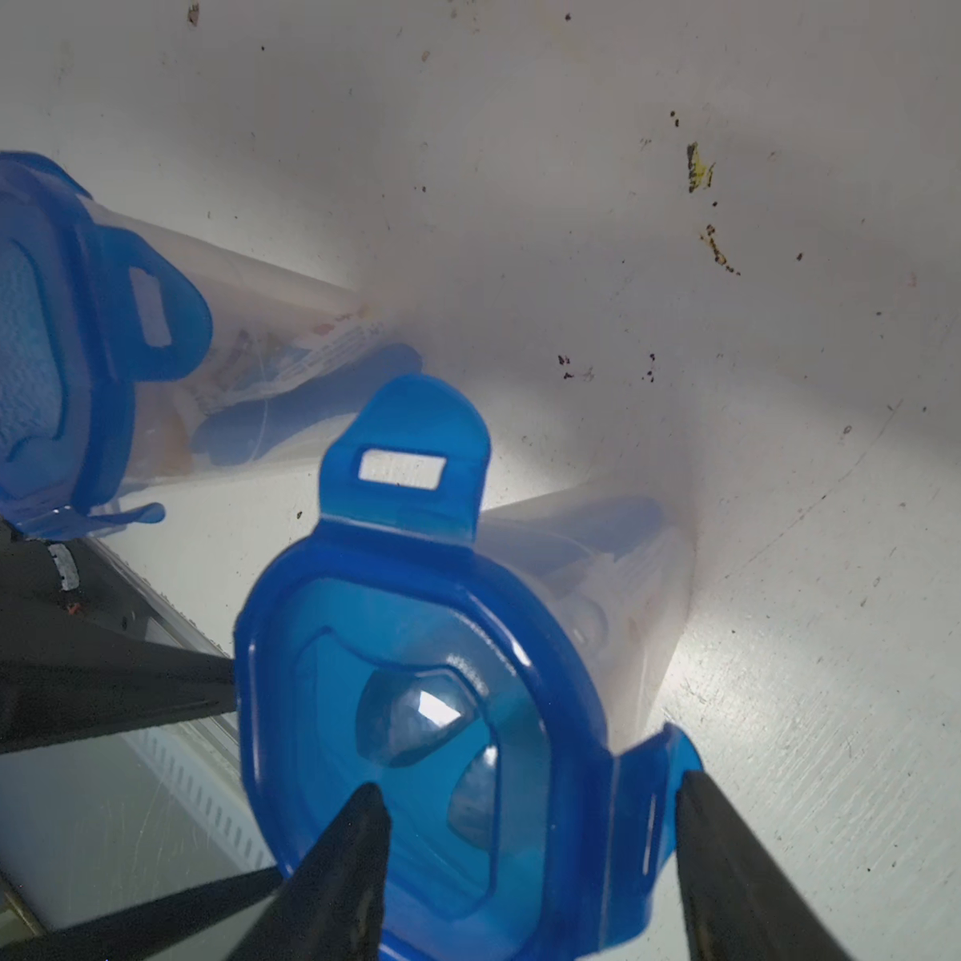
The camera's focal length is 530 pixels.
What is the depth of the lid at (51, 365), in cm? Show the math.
Real size ≈ 7.9 cm
Edge pixels: (10, 521), (91, 217)
Size in the image = √((91 − 10)² + (521 − 217)²) = 315 px
Distance from the camera = focal length × real size ÷ size in the image = 530 × 7.9 ÷ 315 = 13.3 cm
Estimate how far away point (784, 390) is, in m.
0.188
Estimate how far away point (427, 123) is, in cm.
23.7
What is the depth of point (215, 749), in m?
0.360
